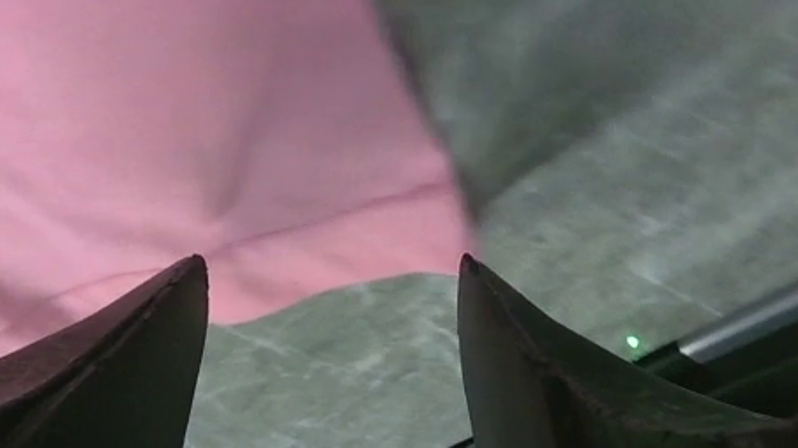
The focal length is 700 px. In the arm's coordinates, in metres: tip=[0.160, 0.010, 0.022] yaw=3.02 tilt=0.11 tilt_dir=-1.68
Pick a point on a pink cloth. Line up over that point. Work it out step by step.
Pink cloth: at (83, 53)
Going straight down, the gripper lands at: (332, 221)
Offset right in the image ≈ -0.045 m
Offset up in the image ≈ 0.046 m
Image right, in the arm's axes = (cos(yaw), sin(yaw)) = (cos(3.02), sin(3.02)) = (-0.993, 0.121)
Image up, in the arm's axes = (-sin(yaw), cos(yaw)) = (-0.121, -0.993)
Move = offset right × image right + offset up × image up = -0.045 × (-0.993, 0.121) + 0.046 × (-0.121, -0.993) = (0.039, -0.051) m
Goal = tip + move = (0.160, 0.010) + (0.039, -0.051) = (0.199, -0.041) m
Distance to move = √(0.039² + (-0.051)²) = 0.064 m
Lined up before moving (within 0.02 m)? 0.064 ≥ 0.02, so no
